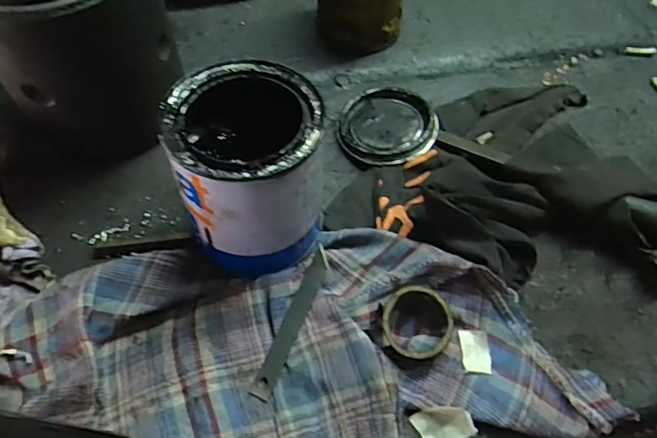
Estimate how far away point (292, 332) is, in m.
0.297
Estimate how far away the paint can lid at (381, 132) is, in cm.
38.6
